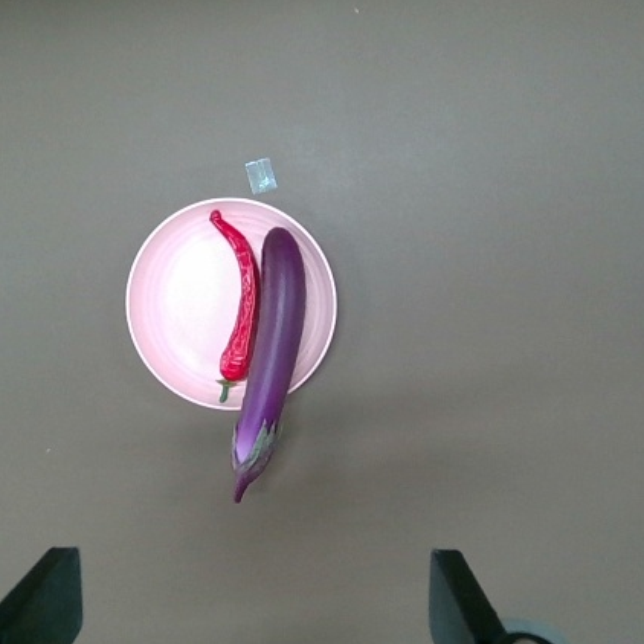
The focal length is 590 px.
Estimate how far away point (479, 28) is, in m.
0.538
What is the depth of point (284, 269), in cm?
51.4
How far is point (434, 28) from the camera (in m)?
0.541
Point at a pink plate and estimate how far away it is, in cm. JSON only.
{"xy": [183, 283], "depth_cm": 57.1}
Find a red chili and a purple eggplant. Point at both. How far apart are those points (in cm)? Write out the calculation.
Red chili: pixel (234, 363), depth ≈ 55.2 cm
Purple eggplant: pixel (281, 275), depth ≈ 51.4 cm
Offset in the image plane ≈ 9.0 cm
Depth offset = 55.2 − 51.4 = 3.8 cm
Total distance = √(offset in the image plane² + depth offset²) = √(9.0² + 3.8²) = 9.8 cm
